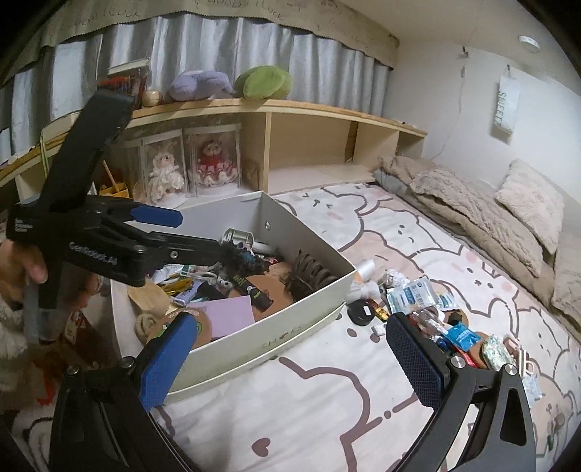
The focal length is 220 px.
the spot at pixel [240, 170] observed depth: 66.6 centimeters
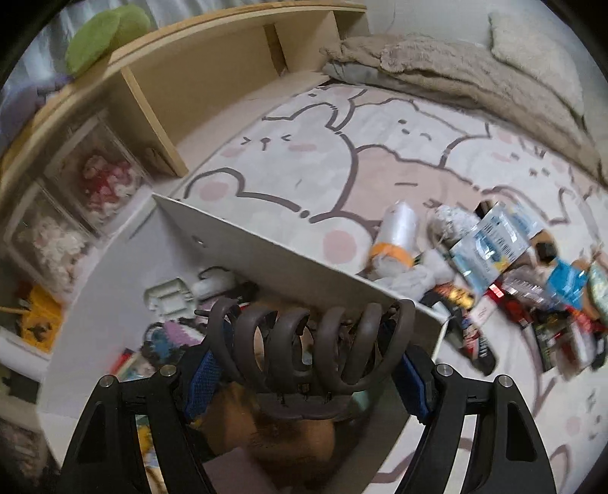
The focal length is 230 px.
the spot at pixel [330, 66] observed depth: 55.6 centimeters
